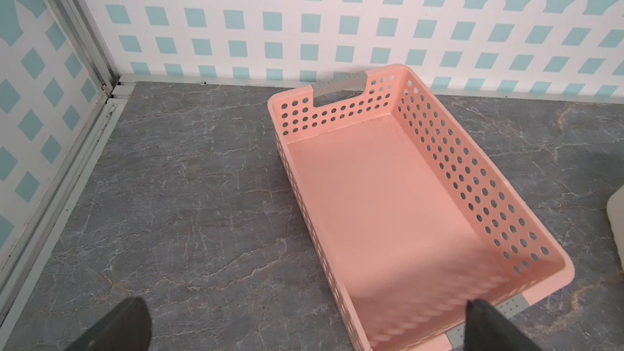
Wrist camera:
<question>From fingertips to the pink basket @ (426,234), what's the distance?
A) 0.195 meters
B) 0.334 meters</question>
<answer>B)</answer>
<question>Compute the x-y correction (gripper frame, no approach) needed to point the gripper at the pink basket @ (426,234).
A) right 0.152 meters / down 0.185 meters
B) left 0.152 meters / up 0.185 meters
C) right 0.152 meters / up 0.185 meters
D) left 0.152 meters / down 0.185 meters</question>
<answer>A)</answer>
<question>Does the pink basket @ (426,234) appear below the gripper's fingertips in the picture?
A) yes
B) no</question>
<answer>B)</answer>
